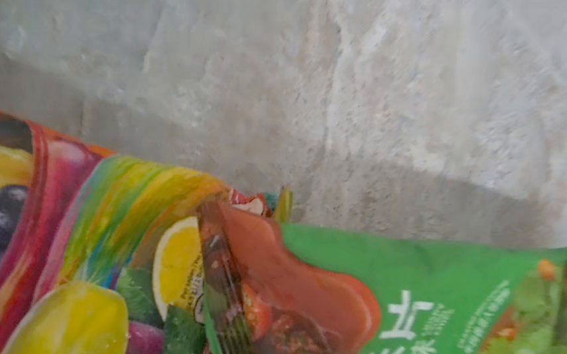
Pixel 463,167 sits 178 mm from the camera.
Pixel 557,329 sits 133 mm from the camera.
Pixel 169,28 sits 173 mm from the camera.
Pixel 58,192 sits 129 mm from the camera.
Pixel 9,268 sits 120 mm from the camera.
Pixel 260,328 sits 112 mm from the camera.
